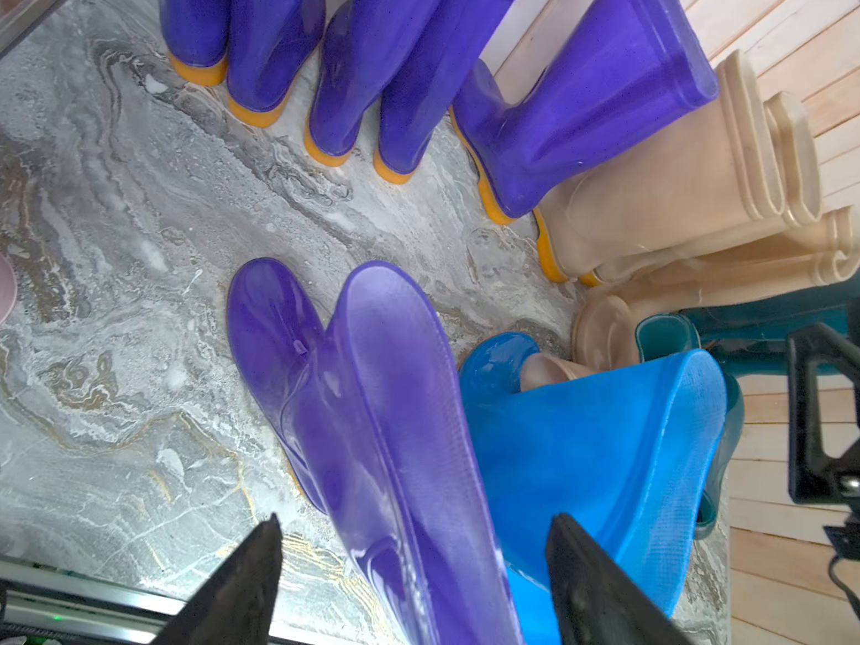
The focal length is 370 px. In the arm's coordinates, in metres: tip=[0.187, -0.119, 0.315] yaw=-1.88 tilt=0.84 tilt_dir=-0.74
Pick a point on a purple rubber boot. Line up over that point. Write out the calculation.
Purple rubber boot: at (419, 95)
Spot straight below the gripper: (283, 458)
Gap right in the picture ≈ 0.082 m
Gap up in the picture ≈ 0.314 m
Picture right, in the arm's axes = (cos(yaw), sin(yaw)) = (cos(-1.88), sin(-1.88)) = (-0.304, -0.953)
Picture up, in the arm's axes = (-sin(yaw), cos(yaw)) = (0.953, -0.304)
Move = gap right × picture right + gap up × picture up = 0.082 × (-0.304, -0.953) + 0.314 × (0.953, -0.304) = (0.274, -0.174) m
Target = tip + move = (0.187, -0.119) + (0.274, -0.174) = (0.461, -0.293) m
Distance to move = √(0.274² + (-0.174)²) = 0.325 m
Lined up before moving (within 0.02 m)? 0.325 ≥ 0.02, so no
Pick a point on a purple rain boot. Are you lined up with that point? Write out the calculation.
Purple rain boot: at (278, 12)
Spot straight below the gripper: (283, 458)
Gap right in the picture ≈ -0.047 m
Gap up in the picture ≈ 0.329 m
Picture right, in the arm's axes = (cos(yaw), sin(yaw)) = (cos(-1.88), sin(-1.88)) = (-0.304, -0.953)
Picture up, in the arm's axes = (-sin(yaw), cos(yaw)) = (0.953, -0.304)
Move = gap right × picture right + gap up × picture up = -0.047 × (-0.304, -0.953) + 0.329 × (0.953, -0.304) = (0.328, -0.055) m
Target = tip + move = (0.187, -0.119) + (0.328, -0.055) = (0.515, -0.174) m
Distance to move = √(0.328² + (-0.055)²) = 0.333 m
Lined up (within 0.02 m)? 0.333 ≥ 0.02, so no
